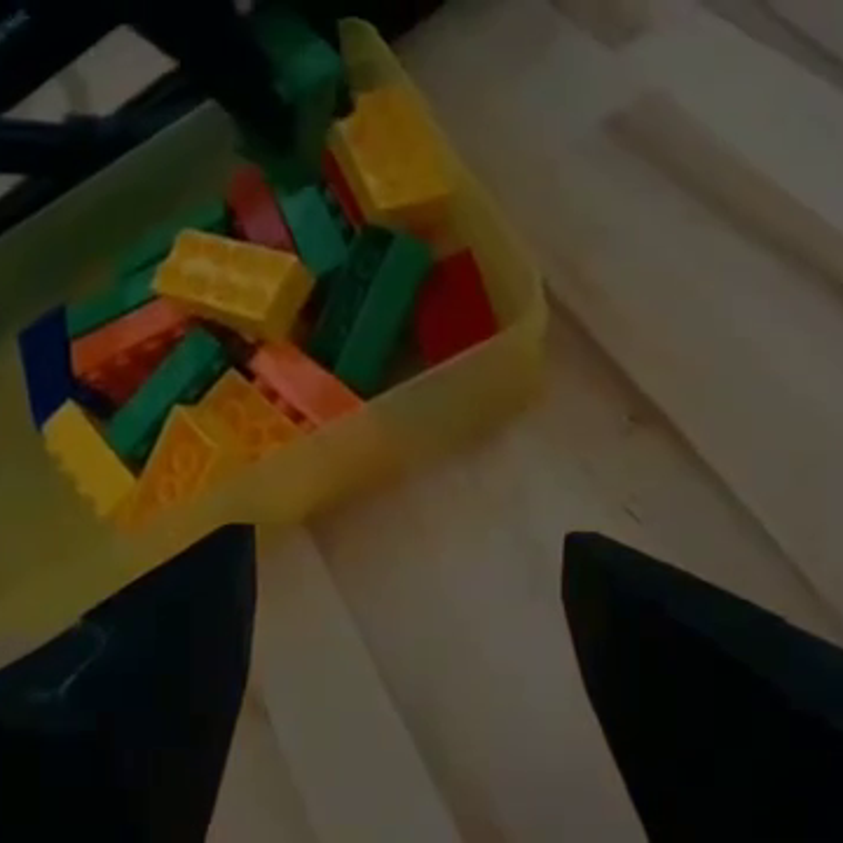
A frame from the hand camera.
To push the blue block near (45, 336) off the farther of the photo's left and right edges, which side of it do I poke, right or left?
left
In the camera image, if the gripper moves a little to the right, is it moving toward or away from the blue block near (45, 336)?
away from
